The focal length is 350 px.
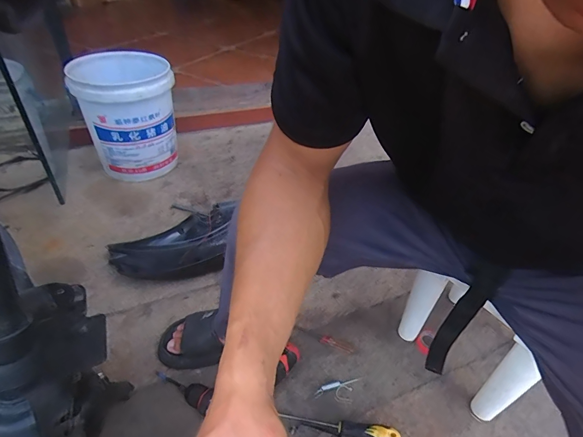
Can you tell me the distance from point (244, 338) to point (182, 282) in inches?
25.57

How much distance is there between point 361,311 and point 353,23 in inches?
28.64

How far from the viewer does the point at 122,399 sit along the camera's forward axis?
25.76 inches

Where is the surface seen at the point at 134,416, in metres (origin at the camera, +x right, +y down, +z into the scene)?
(-0.281, 0.354, 0.631)

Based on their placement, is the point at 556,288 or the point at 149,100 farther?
the point at 149,100

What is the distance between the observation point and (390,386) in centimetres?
71.1

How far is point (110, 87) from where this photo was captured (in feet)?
3.088

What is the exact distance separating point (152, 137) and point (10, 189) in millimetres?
434

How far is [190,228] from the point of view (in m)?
0.965

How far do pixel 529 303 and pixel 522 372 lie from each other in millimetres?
220

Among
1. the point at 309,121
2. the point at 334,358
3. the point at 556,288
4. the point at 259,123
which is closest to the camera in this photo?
the point at 309,121

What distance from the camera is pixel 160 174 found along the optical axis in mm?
1167

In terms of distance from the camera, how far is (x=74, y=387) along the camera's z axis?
443 mm

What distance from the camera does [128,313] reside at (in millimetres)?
791

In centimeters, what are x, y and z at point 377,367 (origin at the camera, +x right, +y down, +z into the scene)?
(18.0, 31.2, 74.0)

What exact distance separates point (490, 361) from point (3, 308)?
2.830ft

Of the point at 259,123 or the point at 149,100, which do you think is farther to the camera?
the point at 259,123

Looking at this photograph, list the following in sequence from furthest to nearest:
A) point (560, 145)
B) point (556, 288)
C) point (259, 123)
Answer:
point (259, 123) > point (556, 288) > point (560, 145)

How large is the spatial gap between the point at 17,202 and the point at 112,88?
435mm

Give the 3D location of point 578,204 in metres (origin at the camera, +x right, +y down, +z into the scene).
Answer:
(0.194, -0.009, 0.238)

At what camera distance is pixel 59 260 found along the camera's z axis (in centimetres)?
88.5

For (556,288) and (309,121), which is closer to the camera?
(309,121)

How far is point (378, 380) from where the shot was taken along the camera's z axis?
2.353 ft
